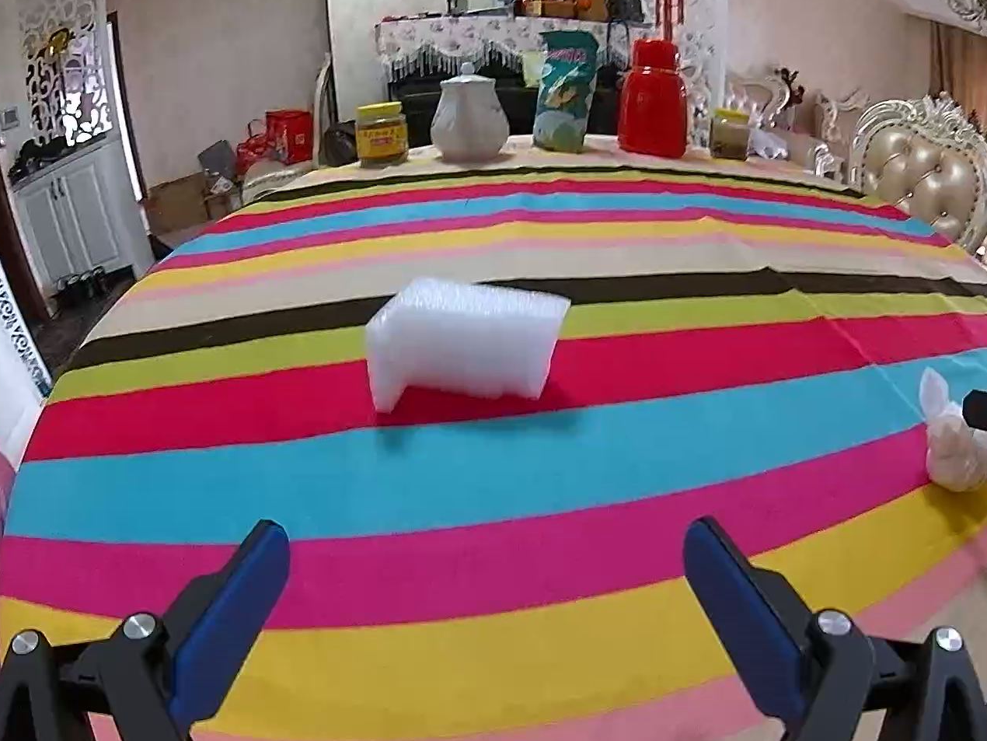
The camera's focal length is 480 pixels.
Q1. Kindly provide the distance between the red flask at x=653, y=96 and the white ceramic pot at x=469, y=116. Measure in inches. Reply in plain English.
A1. I'd say 13.9 inches.

Q2. 1.1 inches: is the white foam block at x=465, y=349 wider than that? Reply YES or NO.
A2. YES

Q3. Sanity check: how long is the white foam block at x=465, y=349 really, in inches? Reply in plain English.
A3. 3.7 inches.

Q4. distance from camera to the green packet at x=566, y=92, in inches? Reply in plain English.
A4. Roughly 28.2 inches from the viewpoint.

Q5. how far apart the striped tablecloth at x=489, y=485 and the yellow-lidded jar at x=380, y=134
Measure in inches. Reply in plain English.
A5. They're about 27.5 inches apart.

Q6. What's the 3D distance the white foam block at x=465, y=349 to the green packet at x=566, y=92, in inches? Reply in plain English.
A6. That's roughly 27.8 inches.

